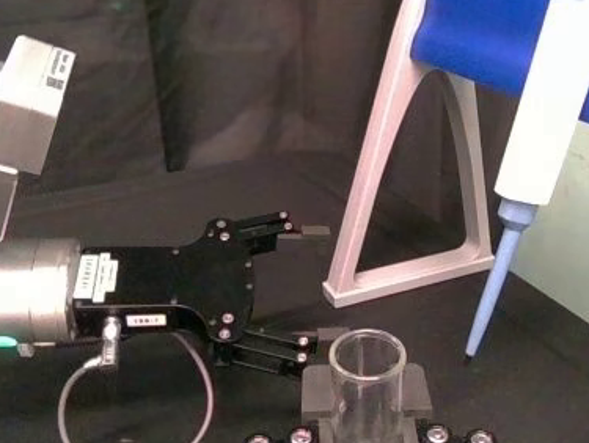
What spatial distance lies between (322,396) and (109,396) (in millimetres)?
321

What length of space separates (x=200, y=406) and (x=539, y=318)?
27.9cm

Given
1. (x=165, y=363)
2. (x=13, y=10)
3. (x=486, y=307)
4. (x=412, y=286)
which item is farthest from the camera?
(x=13, y=10)

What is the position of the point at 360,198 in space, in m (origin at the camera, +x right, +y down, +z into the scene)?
(0.053, -0.019, 0.491)

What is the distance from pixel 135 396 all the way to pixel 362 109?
0.536 metres

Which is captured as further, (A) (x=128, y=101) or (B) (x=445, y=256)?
(A) (x=128, y=101)

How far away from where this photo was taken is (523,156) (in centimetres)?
31.1

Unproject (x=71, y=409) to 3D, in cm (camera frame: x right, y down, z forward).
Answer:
(-14.8, 12.4, 42.2)

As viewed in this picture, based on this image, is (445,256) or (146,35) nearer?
(445,256)

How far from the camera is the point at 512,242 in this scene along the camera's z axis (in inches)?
13.27

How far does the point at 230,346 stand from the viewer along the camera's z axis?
13.02 inches

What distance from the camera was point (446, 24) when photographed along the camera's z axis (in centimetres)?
41.5

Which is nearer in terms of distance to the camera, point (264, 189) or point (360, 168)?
point (360, 168)

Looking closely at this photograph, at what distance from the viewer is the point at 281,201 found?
2.347ft

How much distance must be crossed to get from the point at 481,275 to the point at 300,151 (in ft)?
1.181

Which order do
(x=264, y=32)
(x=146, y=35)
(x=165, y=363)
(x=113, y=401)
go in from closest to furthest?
(x=113, y=401) < (x=165, y=363) < (x=146, y=35) < (x=264, y=32)

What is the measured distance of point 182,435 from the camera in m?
0.400

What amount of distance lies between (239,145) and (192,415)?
0.472m

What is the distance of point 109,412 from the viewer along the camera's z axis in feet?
1.372

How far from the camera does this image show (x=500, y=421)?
16.05 inches

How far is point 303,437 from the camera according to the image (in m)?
0.142

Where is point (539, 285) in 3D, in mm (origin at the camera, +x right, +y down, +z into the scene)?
(380, 98, 951)

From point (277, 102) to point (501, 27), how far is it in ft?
1.570
